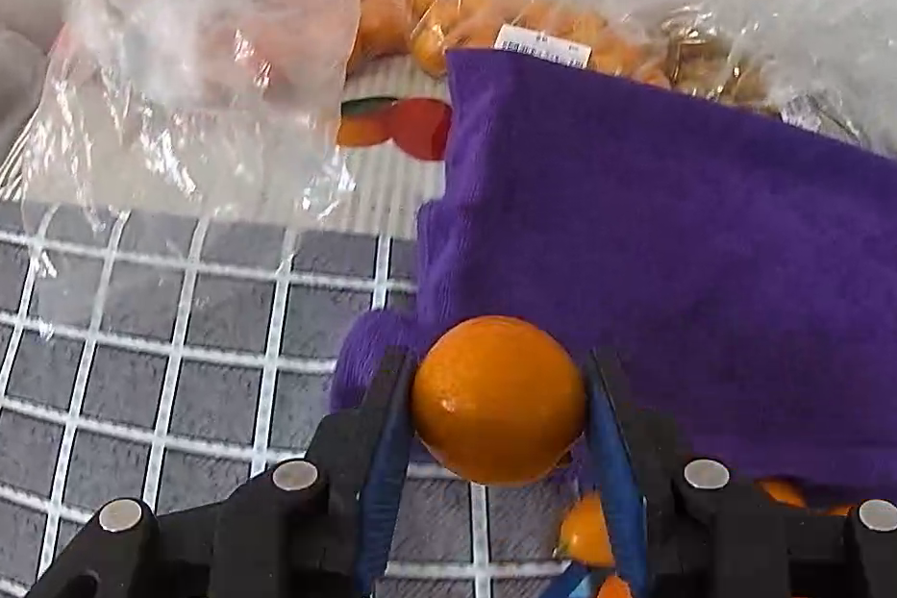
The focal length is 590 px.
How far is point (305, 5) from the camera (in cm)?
29.8
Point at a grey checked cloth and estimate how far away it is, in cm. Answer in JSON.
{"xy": [158, 359], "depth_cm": 21.0}
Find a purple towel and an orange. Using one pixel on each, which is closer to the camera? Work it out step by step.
Purple towel: pixel (787, 289), depth ≈ 28.2 cm
Orange: pixel (499, 402), depth ≈ 10.3 cm
Compare the depths: 10.3 < 28.2
Closer to the camera: orange
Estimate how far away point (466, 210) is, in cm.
24.1
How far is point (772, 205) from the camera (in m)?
0.322
